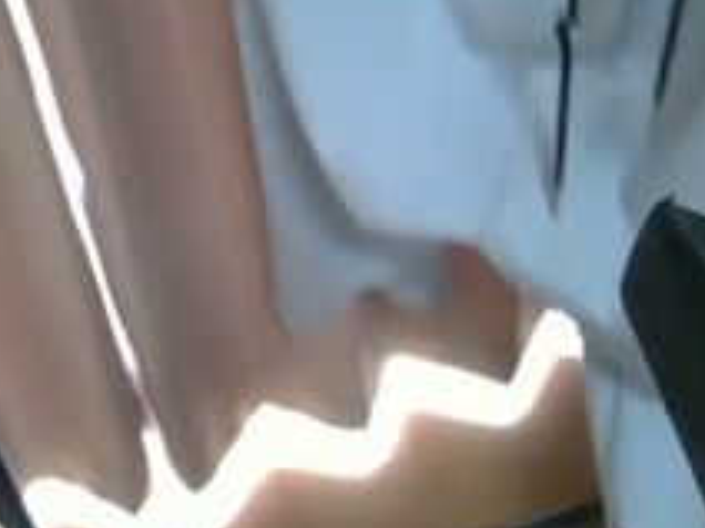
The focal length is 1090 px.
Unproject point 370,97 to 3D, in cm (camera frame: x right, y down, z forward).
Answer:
(0.7, -8.2, 54.1)

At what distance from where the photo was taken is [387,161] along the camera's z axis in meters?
0.552

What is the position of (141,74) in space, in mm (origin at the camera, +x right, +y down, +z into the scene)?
(-139, -126, 705)

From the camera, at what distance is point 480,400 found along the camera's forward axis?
1191mm

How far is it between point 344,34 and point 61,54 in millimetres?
227

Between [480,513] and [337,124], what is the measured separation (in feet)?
2.185

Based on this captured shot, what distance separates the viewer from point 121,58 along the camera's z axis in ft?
2.265

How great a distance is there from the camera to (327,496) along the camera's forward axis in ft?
3.689

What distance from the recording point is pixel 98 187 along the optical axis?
2.440 ft

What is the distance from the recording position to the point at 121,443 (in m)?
0.950

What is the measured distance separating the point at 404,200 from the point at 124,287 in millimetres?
334

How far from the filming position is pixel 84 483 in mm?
981

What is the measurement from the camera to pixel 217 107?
748 millimetres

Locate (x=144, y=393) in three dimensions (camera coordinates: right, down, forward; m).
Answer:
(-0.179, 0.111, 0.915)

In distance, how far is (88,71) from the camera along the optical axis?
68.3 centimetres
